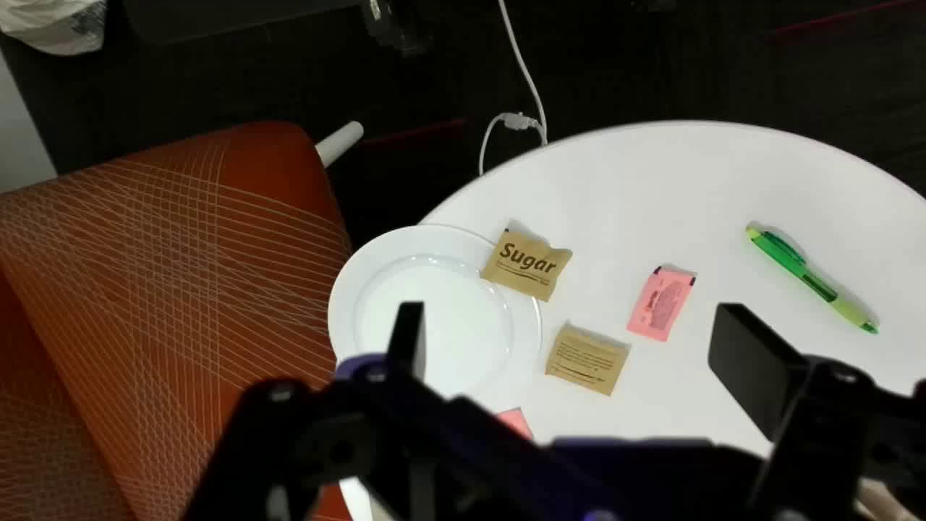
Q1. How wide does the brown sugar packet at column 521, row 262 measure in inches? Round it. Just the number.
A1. 2

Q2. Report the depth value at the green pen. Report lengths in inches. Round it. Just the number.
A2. 16

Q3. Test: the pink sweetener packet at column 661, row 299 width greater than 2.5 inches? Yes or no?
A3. no

